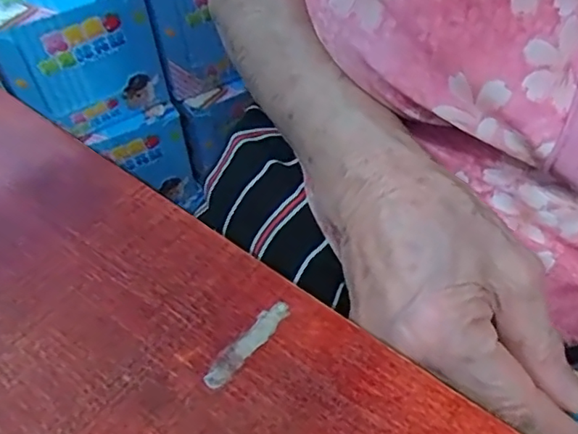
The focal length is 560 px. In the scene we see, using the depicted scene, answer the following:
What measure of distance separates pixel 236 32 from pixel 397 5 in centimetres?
11.2

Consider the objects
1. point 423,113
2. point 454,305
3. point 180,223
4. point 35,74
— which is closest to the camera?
point 180,223

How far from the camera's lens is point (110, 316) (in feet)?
0.423

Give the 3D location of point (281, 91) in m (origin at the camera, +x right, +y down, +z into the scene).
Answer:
(-0.003, -0.060, 0.267)

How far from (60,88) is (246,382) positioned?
50.6 centimetres

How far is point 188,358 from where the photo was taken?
0.122 m

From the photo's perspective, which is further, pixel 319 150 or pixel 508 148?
pixel 319 150

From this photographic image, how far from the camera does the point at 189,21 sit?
563mm

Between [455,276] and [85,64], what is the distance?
18.74 inches

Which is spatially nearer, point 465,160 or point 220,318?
point 220,318

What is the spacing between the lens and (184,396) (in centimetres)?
11.6

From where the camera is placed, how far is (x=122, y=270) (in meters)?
0.137

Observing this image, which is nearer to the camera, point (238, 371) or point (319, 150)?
point (238, 371)

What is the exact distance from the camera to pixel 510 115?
20.0 centimetres

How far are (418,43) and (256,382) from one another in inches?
5.63

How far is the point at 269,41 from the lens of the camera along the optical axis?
27.6 cm

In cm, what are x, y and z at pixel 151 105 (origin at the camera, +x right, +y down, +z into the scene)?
(-14.8, -12.1, 61.9)

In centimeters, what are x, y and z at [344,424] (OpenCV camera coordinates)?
(1.1, 4.2, 11.1)

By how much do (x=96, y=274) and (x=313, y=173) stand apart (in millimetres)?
133

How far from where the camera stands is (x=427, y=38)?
0.663ft

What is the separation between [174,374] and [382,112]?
0.149 metres

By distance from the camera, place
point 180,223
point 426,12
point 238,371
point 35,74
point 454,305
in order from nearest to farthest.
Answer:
point 238,371 < point 180,223 < point 454,305 < point 426,12 < point 35,74

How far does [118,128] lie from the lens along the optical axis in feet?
2.001
